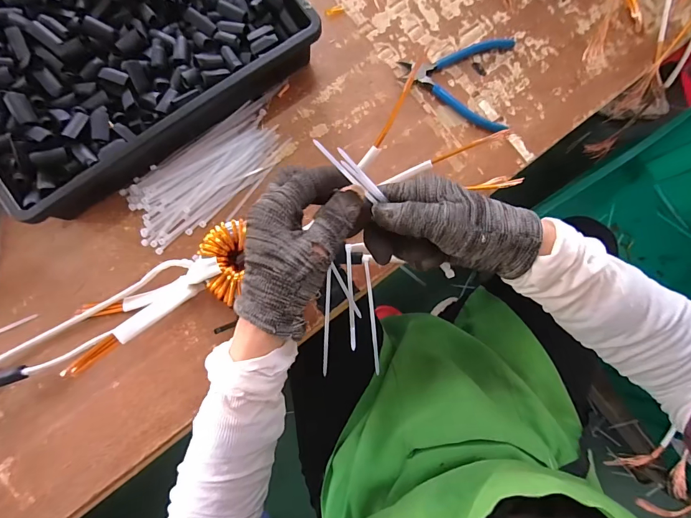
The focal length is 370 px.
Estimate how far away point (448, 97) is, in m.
0.449
